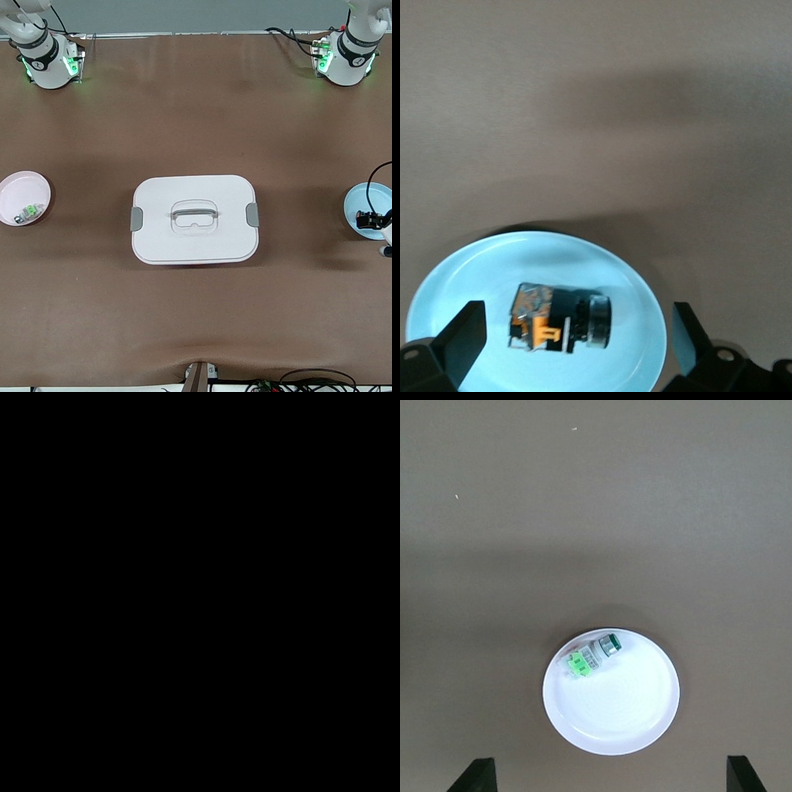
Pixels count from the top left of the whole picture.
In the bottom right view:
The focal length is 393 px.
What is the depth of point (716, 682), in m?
0.546
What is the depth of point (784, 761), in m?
0.578
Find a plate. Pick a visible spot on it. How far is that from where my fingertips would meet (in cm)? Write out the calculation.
Where the fingertips would meet: at (611, 764), depth ≈ 16.4 cm
Plate: at (616, 716), depth ≈ 55.2 cm
Forward = object depth - fingertip depth = 55.2 - 16.4 = 38.8 cm
Right of the fingertips ≈ -1.9 cm
Down from the fingertips ≈ 7.4 cm
Total distance = √(forward² + right² + down²) = √(38.8² + (-1.9)² + 7.4²) = 39.5 cm
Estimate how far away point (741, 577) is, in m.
0.512
